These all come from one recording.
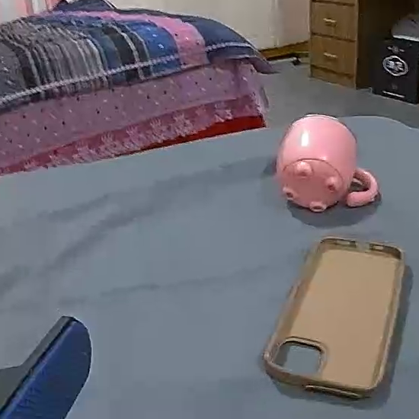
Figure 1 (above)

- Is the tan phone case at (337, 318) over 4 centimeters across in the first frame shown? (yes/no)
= yes
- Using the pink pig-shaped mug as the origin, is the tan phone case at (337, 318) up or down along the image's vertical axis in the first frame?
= down
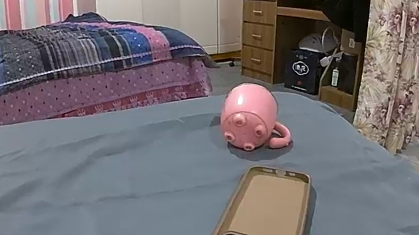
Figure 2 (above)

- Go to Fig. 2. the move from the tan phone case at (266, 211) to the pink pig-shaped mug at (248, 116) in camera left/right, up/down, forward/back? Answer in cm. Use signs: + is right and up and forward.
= [-1.0, 10.7, 9.5]
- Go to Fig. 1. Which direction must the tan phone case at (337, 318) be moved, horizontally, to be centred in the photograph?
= left
